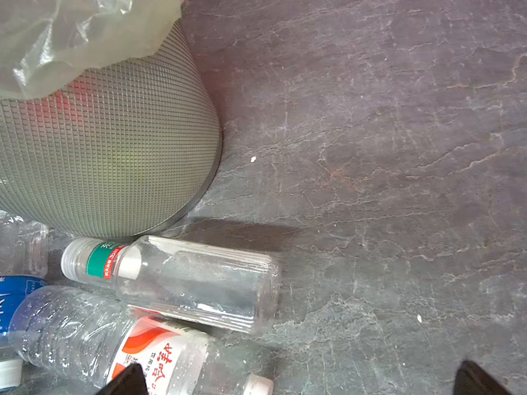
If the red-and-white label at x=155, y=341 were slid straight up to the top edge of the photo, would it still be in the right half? No.
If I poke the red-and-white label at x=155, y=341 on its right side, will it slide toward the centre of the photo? No.
